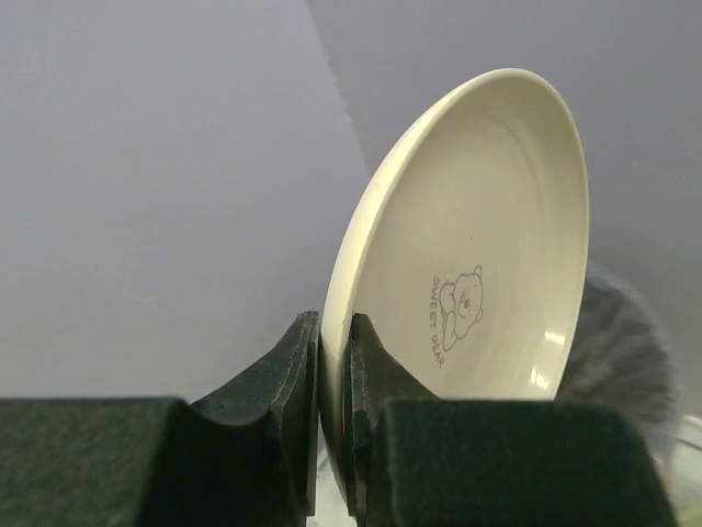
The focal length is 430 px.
[request] Need depth of the spot at pixel (75,122) from the camera. [mm]
[reply] Its depth is about 305 mm.
[request] Give me the range from the camera to the spot at pixel (31,154). [mm]
[reply] I'd say 293 mm.
[request] Looking at this photo, what's the depth of the spot at pixel (55,190) in mm?
[reply] Depth: 309 mm.
[request] For the log: distance between the spot at pixel (31,154) and the spot at pixel (275,174) in mm?
[reply] About 209 mm.
[request] Give the depth of the spot at pixel (460,192) relative to the camera. [mm]
[reply] 187 mm from the camera.
[request] Could you estimate how far the spot at pixel (275,174) is from the camera in mm?
[reply] Approximately 445 mm.
[request] Is the spot at pixel (599,198) in excess of 190 mm from the lens? (Y/N)
[reply] Y
